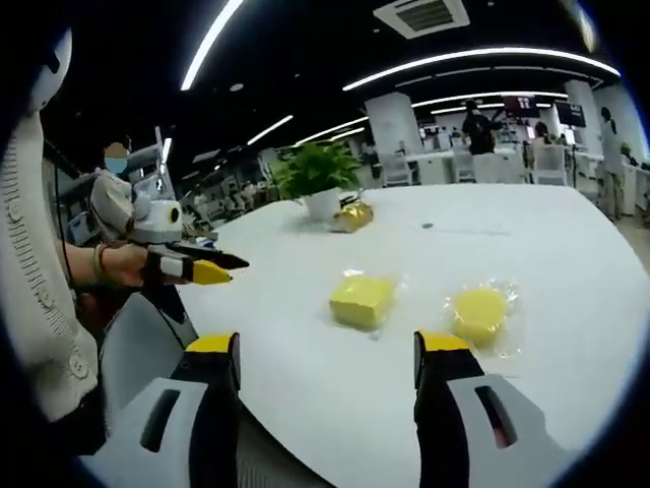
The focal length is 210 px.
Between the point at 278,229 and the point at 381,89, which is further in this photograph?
the point at 381,89

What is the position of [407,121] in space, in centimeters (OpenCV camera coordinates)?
(204.3, -301.7, 451.9)

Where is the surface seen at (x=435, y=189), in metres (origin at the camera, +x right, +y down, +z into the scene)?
(0.540, -0.257, 0.949)

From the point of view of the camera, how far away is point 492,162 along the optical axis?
2.02 metres

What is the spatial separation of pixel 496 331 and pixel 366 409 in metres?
0.18

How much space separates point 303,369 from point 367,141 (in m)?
5.46

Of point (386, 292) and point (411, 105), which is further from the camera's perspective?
point (411, 105)

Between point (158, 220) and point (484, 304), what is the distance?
45.4 centimetres

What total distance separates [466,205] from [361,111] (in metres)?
5.17

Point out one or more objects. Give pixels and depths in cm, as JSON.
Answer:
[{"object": "square block", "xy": [361, 300], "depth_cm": 30.6}, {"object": "round block", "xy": [477, 314], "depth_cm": 20.4}]

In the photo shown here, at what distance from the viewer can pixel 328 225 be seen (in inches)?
33.64

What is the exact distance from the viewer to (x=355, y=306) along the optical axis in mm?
305

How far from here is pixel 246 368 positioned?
0.895 ft

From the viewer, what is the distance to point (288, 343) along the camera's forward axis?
0.31 meters

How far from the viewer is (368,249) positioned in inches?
21.67

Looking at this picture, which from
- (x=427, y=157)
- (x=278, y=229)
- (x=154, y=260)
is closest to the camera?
(x=154, y=260)

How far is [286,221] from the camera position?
1.14 meters

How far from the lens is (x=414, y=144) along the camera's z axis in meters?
4.64
